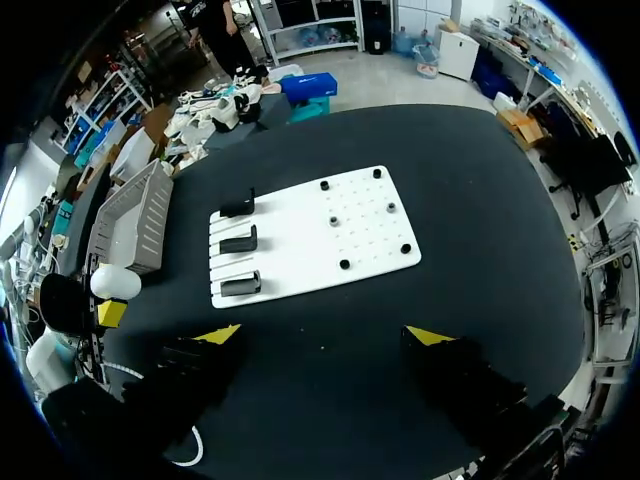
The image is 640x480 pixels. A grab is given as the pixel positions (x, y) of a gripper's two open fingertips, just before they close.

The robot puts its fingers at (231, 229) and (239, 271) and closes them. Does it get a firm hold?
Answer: Yes

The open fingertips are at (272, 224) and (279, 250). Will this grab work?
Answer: No

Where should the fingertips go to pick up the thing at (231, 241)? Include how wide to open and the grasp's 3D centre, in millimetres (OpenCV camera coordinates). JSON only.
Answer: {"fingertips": [[243, 233], [245, 260]], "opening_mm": 41, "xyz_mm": [-113, -6, 284]}

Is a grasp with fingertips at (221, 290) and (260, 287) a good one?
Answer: No

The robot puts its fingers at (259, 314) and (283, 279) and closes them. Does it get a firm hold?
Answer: No

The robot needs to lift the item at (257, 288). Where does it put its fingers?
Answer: [[246, 273], [249, 303]]

